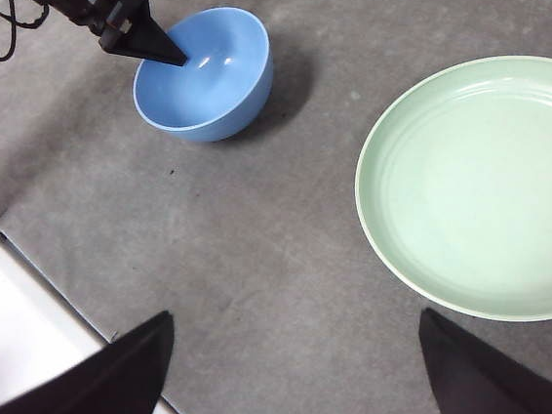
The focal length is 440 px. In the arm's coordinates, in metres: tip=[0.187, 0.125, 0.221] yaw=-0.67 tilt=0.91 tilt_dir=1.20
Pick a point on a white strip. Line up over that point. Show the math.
White strip: at (25, 327)
Going straight down, the gripper lands at: (401, 398)
Error right in the picture ≈ -0.338 m
Error up in the picture ≈ 0.068 m
Picture right, in the arm's axes = (cos(yaw), sin(yaw)) = (cos(-0.67), sin(-0.67)) = (0.784, -0.621)
Picture up, in the arm's axes = (-sin(yaw), cos(yaw)) = (0.621, 0.784)
Move = error right * picture right + error up * picture up = -0.338 * (0.784, -0.621) + 0.068 * (0.621, 0.784) = (-0.223, 0.263) m
Target = tip + move = (0.187, 0.125) + (-0.223, 0.263) = (-0.036, 0.388) m
Distance to move = sqrt((-0.223)^2 + 0.263^2) = 0.345 m
Lined up before moving (within 0.02 m)? 0.345 >= 0.02, so no
